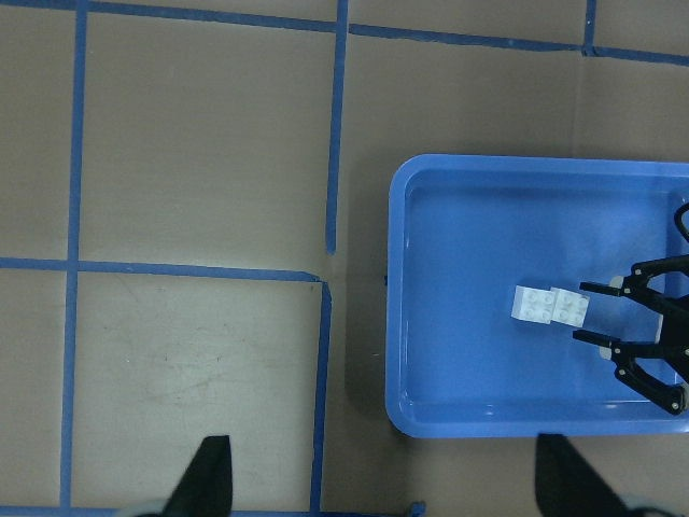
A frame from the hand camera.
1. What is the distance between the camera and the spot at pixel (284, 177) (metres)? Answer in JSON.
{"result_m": 0.482}
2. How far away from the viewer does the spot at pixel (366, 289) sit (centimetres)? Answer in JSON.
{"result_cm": 49.2}
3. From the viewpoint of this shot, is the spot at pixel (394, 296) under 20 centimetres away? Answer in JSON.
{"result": false}
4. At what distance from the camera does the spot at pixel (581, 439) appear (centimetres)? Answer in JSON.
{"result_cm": 51.6}
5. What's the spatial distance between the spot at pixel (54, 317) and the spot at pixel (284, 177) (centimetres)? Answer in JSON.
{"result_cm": 25.5}
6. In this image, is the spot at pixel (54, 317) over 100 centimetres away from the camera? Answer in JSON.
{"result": false}
